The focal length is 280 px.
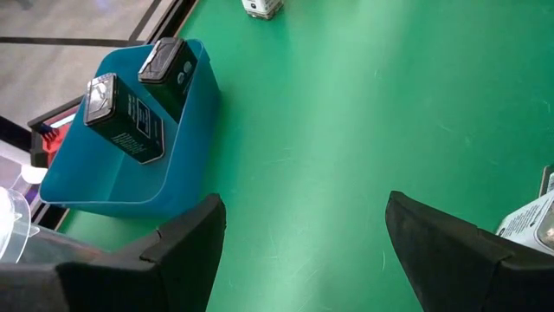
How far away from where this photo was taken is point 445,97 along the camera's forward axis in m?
0.283

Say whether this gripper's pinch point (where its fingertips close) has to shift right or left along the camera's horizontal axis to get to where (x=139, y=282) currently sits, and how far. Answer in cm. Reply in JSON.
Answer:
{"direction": "left", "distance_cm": 3.6}

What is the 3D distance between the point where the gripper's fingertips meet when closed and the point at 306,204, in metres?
0.157

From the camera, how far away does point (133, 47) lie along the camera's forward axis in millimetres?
313

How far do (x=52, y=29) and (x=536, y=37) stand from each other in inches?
116.37

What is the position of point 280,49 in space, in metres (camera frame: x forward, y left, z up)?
(0.364, -0.002, 0.141)

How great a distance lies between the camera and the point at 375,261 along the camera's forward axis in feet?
0.753

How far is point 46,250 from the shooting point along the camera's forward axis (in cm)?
14.9

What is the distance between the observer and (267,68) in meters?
0.355

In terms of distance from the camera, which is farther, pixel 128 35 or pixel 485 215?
pixel 128 35

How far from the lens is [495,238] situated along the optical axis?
0.068 metres

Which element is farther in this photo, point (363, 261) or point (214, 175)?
point (214, 175)

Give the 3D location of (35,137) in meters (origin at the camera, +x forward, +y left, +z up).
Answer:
(1.037, 0.915, 0.080)

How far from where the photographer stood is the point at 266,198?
0.275 meters

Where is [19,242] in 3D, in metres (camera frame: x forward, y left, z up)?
(0.131, 0.122, -0.039)

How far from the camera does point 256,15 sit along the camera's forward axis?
1.293 ft

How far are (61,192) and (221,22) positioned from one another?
305mm

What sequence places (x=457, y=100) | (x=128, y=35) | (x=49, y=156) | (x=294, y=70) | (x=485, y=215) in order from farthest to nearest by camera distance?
(x=128, y=35) > (x=49, y=156) > (x=294, y=70) > (x=457, y=100) > (x=485, y=215)

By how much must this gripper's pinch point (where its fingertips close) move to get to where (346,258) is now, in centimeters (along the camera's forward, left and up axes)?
(12.6, -4.6, -6.5)

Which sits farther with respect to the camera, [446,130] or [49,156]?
[49,156]

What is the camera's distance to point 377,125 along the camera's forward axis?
28.5cm

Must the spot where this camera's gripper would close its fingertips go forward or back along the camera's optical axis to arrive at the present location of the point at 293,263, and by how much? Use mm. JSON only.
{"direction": "forward", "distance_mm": 133}

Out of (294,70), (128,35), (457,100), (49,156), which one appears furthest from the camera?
(128,35)

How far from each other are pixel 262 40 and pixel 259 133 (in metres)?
0.149

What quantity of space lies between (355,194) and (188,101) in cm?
17.8

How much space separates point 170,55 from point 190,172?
0.115 meters

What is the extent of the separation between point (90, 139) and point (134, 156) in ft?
0.156
